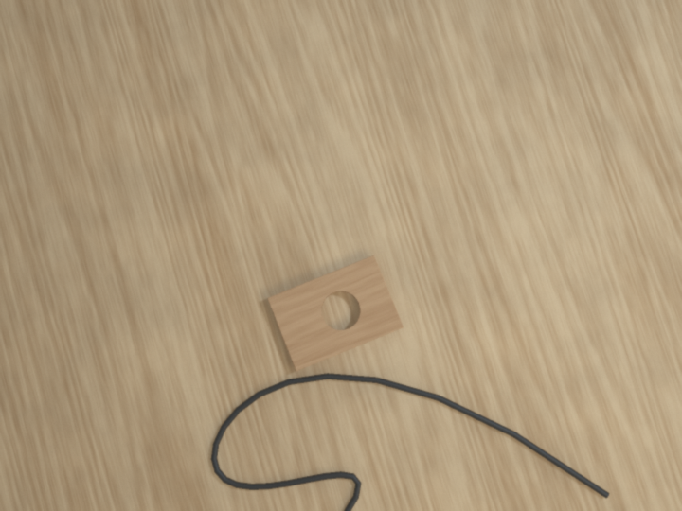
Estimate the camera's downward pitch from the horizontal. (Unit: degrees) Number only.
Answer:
84
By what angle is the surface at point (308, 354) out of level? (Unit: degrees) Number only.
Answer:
0
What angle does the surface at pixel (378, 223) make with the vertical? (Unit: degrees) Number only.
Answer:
90
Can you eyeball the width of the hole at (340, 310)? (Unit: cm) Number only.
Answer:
3
